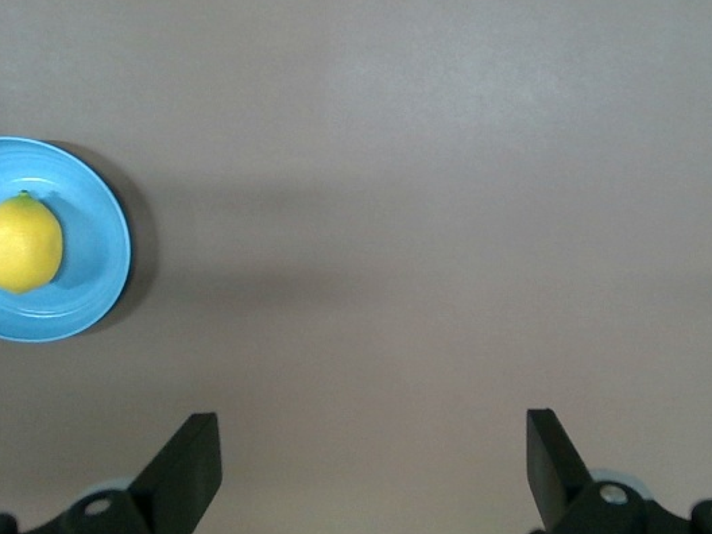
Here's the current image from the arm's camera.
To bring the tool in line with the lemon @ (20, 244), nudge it left.
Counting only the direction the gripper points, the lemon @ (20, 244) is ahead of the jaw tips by 11.6 in.
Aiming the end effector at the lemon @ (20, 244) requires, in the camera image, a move up.
